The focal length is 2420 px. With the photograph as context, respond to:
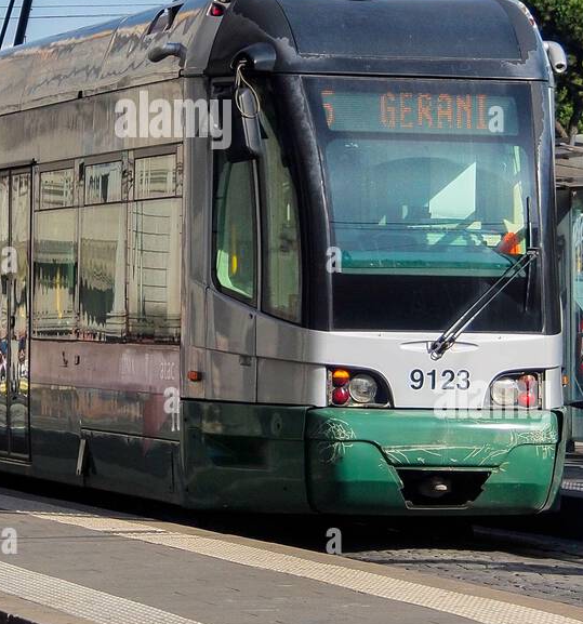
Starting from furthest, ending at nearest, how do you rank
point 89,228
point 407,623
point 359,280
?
point 89,228
point 359,280
point 407,623

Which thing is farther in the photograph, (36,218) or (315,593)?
(36,218)

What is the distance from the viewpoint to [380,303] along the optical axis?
13451 millimetres

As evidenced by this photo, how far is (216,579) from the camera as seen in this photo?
1123cm

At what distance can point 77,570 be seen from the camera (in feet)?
37.7

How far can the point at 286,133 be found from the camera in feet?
44.3

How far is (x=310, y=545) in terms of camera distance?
15.0 metres

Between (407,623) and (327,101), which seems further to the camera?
(327,101)

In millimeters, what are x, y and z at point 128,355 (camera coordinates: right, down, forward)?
(-1012, 269, 14986)

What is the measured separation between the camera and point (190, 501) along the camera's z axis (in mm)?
14092

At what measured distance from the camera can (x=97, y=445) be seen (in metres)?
15.5

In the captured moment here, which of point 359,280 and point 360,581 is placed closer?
point 360,581

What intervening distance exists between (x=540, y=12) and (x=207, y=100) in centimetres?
5800

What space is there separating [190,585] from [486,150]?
3.89m

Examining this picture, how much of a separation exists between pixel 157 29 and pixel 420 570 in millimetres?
3952

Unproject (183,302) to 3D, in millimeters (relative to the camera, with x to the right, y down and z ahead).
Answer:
(-635, -57, 14194)

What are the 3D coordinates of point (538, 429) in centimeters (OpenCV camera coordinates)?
(139, 66, 1378)

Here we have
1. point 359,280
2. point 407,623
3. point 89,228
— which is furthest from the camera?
point 89,228

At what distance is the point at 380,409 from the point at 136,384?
204 centimetres

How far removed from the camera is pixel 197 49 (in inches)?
561

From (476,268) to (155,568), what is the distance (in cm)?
304

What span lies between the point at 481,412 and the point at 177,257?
80.3 inches

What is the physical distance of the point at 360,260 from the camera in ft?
44.0
